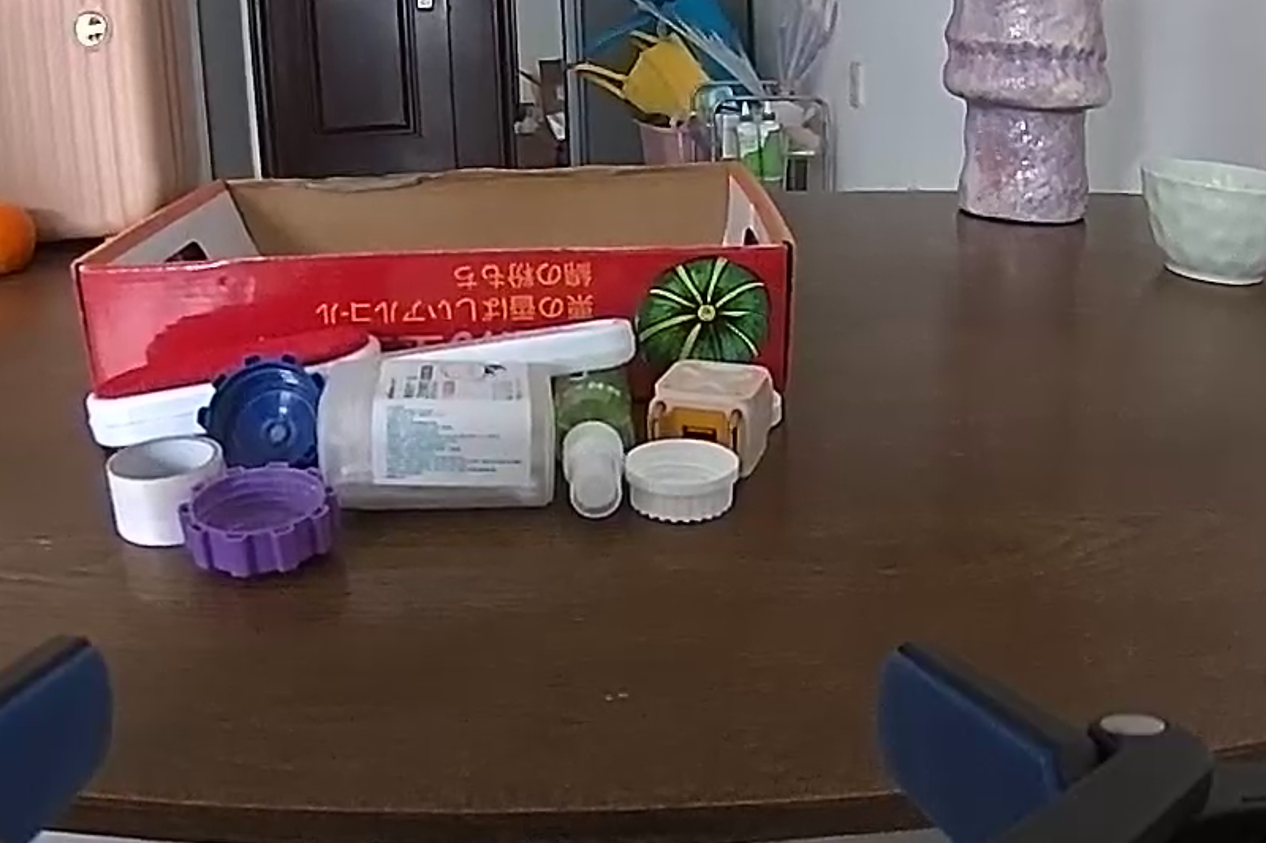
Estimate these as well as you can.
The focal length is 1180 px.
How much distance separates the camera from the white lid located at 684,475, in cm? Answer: 41.5 centimetres.
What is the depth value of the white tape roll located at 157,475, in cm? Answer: 41.4 centimetres.
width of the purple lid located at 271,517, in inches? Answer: 2.1 inches.
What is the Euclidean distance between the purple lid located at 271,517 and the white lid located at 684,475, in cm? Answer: 14.5 centimetres.
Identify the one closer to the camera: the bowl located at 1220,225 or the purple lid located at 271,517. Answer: The purple lid.
